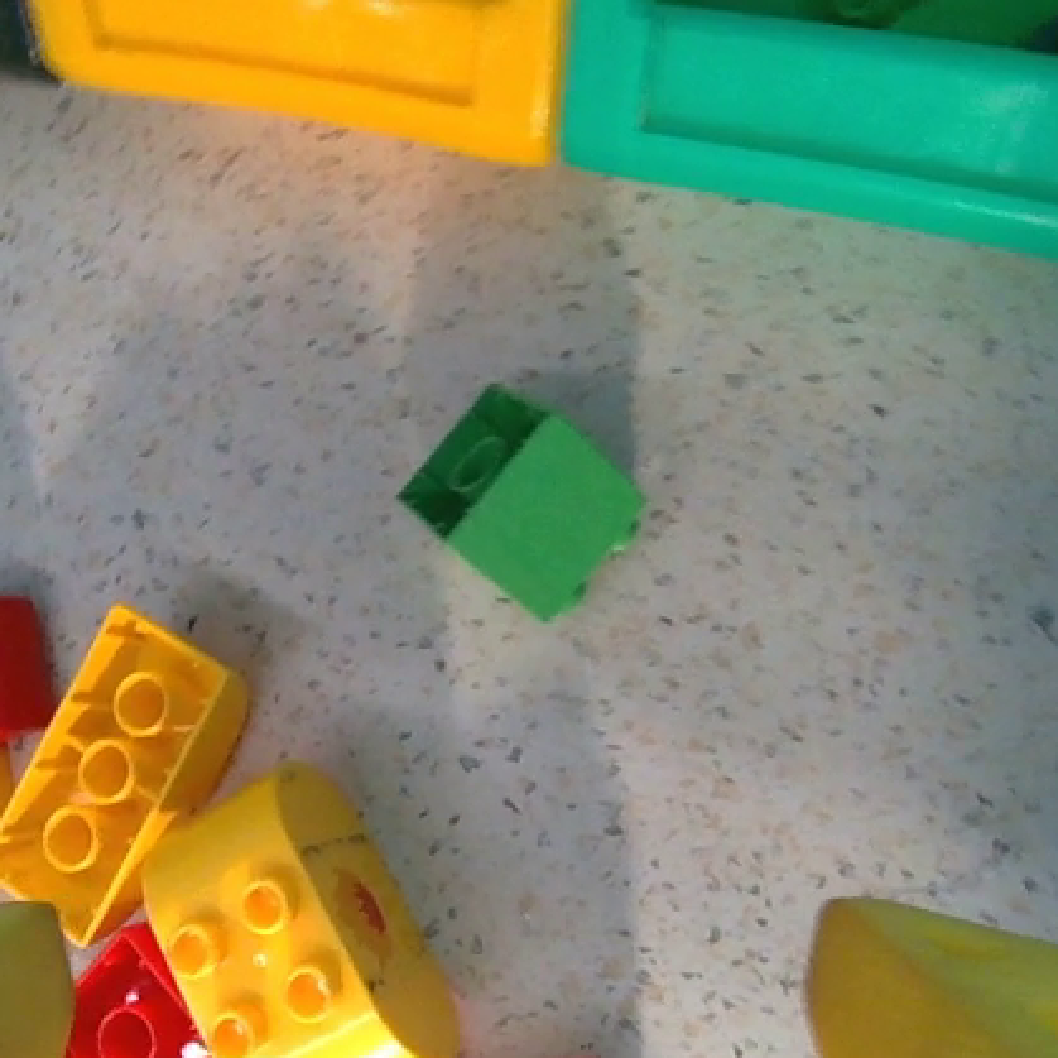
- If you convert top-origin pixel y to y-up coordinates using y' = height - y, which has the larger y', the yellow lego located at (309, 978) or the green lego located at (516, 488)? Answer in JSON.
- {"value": "the green lego"}
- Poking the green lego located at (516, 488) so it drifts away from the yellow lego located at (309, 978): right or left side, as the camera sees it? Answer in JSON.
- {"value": "left"}
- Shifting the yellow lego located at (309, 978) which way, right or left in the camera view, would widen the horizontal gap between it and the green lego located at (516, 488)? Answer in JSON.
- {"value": "left"}
